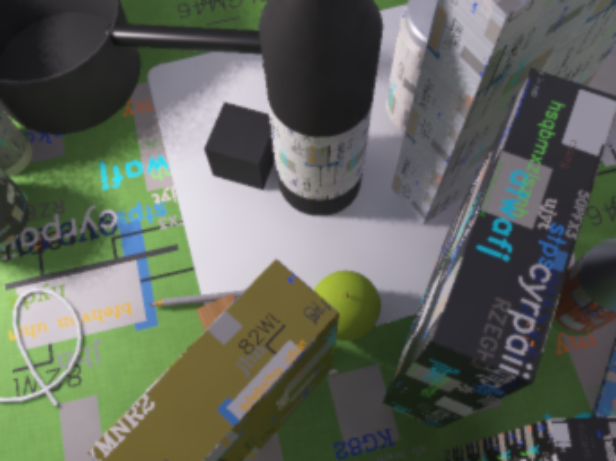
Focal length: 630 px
How far away from the viewer does the pot at (56, 29) sit in mm? Answer in a sentence. In this image, the depth of the pot at (56, 29) is roughly 745 mm.
If you measured from the camera, would pixel (288, 140) or the box at (221, 397) be closer? Answer in a sentence. When pixel (288, 140) and the box at (221, 397) are compared by distance to the camera, the closer is the box at (221, 397).
Which one is closer to the lens, the bottle at (320, 70) or pixel (18, 153), in this image? Answer in a sentence. Looking at the bottle at (320, 70) and pixel (18, 153), the camera sits closer to the bottle at (320, 70).
what depth is pixel (579, 323) at
In mm, please. Answer in a sentence. Seen from the camera, pixel (579, 323) lies at a depth of 566 mm.
Tell me how far into the scene pixel (444, 176) sits, measured from the camera. In mm, please. Tell me briefly. Looking through the camera, pixel (444, 176) is about 552 mm away.
Which one is closer to the lens, pixel (442, 336) or pixel (604, 409), in this image? Answer in a sentence. From the camera's viewpoint, the closer of pixel (442, 336) and pixel (604, 409) is pixel (442, 336).
What's the camera's distance to pixel (83, 343) in mm? Tell me briefly. The camera is separated from pixel (83, 343) by 605 mm.
